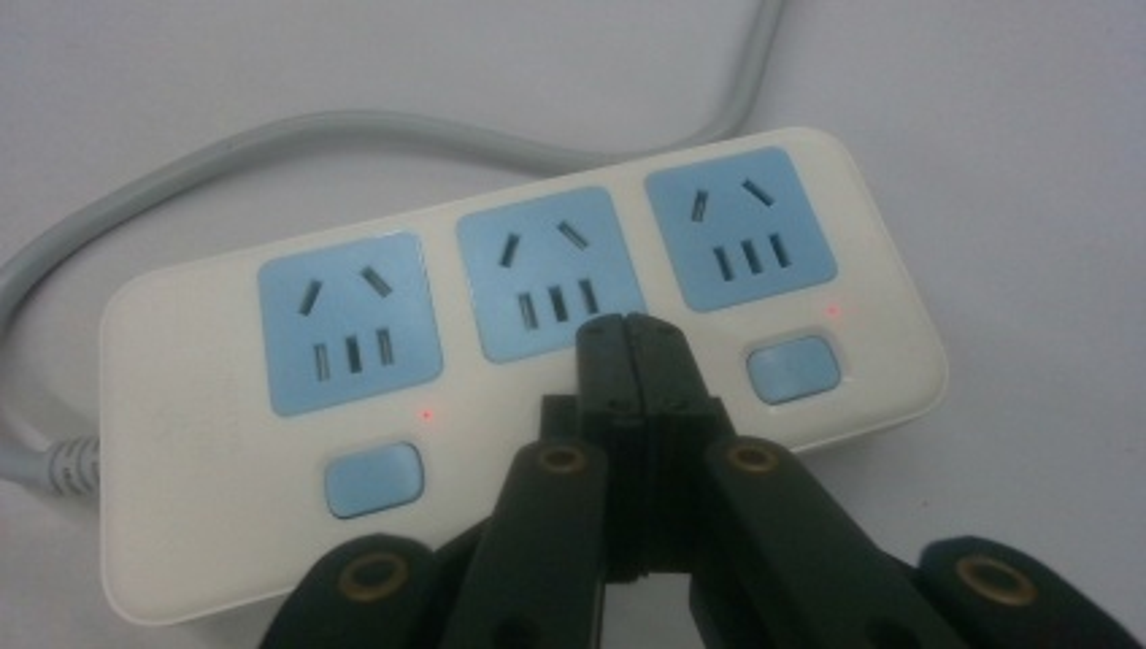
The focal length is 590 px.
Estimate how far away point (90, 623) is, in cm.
12.7
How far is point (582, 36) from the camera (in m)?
0.179
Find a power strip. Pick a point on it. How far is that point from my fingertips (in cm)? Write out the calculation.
Where the fingertips would meet: pixel (618, 358), depth ≈ 11.2 cm
Power strip: pixel (336, 361), depth ≈ 11.5 cm
Ahead = object depth − fingertip depth = 11.5 − 11.2 = 0.3 cm
Right of the fingertips ≈ -5.5 cm
Down from the fingertips ≈ 0.1 cm
Straight-line distance = √(ahead² + right² + down²) = √(0.3² + (-5.5)² + 0.1²) = 5.5 cm
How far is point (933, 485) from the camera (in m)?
0.138
